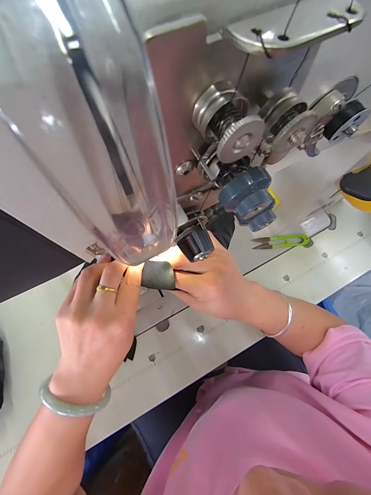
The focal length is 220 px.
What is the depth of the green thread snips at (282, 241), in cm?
47.3
